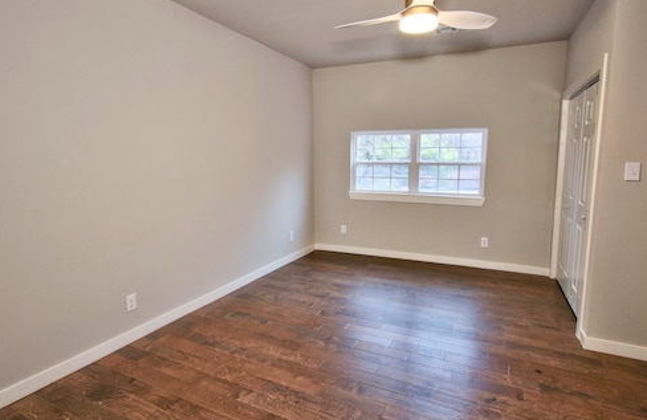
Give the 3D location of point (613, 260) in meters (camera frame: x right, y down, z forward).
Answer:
(1.93, 0.34, 2.54)

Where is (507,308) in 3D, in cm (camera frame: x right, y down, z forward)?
(160, 86, 330)

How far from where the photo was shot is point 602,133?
2.52 metres

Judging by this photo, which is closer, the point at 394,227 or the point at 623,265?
the point at 623,265

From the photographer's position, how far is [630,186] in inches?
95.9

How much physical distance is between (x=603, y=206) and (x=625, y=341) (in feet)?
3.03

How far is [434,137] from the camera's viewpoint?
4.54 meters

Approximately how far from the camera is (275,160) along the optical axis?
4252 millimetres

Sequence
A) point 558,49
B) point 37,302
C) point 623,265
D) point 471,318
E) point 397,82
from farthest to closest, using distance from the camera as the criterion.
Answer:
point 397,82, point 558,49, point 471,318, point 623,265, point 37,302

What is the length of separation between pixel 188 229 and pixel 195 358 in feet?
3.56

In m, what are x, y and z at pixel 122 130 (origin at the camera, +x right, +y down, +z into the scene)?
(-1.38, -0.55, 2.49)

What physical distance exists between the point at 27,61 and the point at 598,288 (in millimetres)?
3804

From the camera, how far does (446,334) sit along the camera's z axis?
9.27ft

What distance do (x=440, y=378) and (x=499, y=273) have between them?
92.8 inches

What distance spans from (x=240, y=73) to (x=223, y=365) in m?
2.63

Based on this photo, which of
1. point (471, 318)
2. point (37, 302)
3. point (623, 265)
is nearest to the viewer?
point (37, 302)

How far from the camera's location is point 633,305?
252cm

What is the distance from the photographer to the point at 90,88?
2278 mm

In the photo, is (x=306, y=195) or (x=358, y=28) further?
(x=306, y=195)

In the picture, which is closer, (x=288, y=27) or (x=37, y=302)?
(x=37, y=302)

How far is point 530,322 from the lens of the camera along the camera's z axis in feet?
9.93

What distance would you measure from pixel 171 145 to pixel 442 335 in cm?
255

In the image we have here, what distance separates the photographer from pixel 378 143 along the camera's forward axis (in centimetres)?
487
